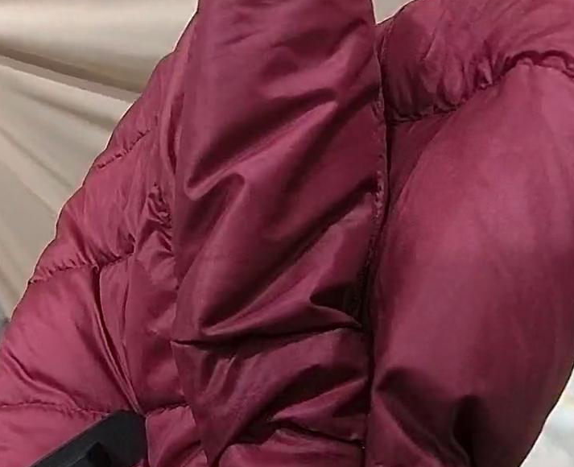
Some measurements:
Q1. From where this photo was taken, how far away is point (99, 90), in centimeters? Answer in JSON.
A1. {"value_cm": 69.0}

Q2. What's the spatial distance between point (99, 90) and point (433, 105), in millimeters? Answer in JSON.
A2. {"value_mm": 680}

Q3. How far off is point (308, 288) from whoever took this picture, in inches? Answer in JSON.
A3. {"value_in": 4.0}

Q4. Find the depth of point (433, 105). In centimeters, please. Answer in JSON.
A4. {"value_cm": 12.2}

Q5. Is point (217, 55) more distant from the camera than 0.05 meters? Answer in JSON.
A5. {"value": true}

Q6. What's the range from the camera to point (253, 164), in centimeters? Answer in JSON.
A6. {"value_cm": 10.3}

